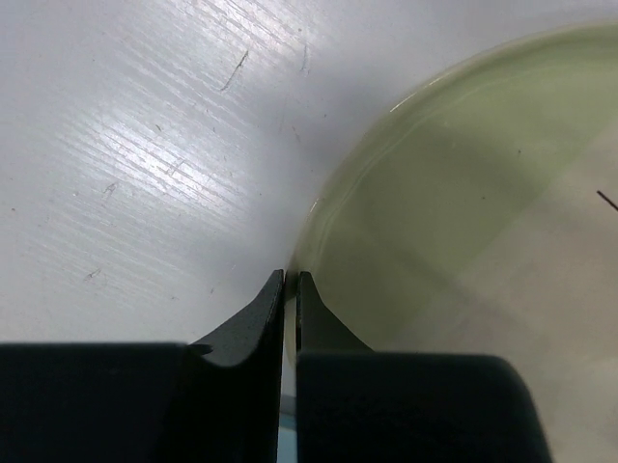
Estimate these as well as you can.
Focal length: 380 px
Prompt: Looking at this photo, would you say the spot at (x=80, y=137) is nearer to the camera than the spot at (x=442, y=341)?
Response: yes

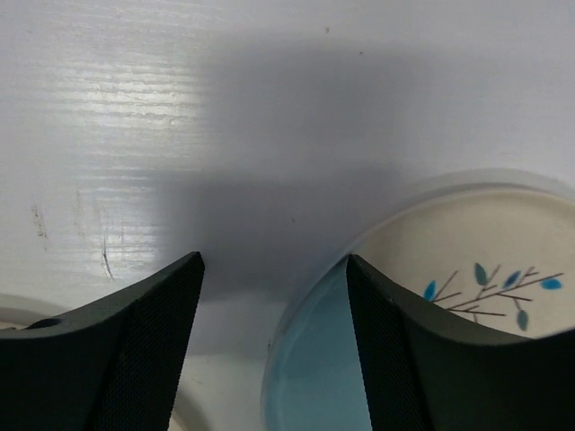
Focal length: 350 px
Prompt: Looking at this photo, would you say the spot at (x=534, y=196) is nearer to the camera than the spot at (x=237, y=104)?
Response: no

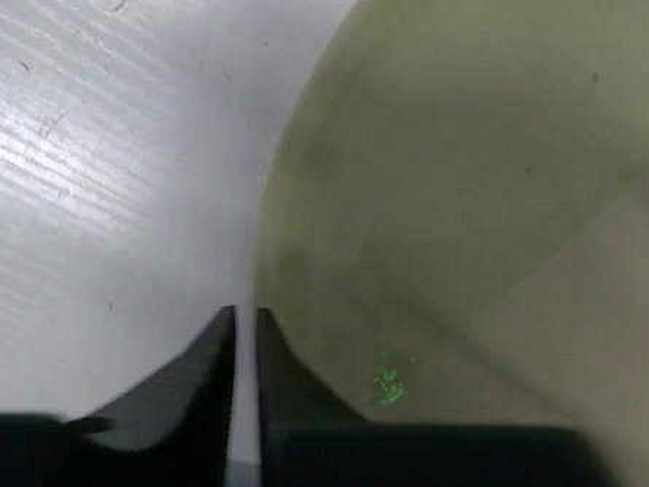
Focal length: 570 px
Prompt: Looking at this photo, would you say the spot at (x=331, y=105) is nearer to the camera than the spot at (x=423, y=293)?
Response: yes

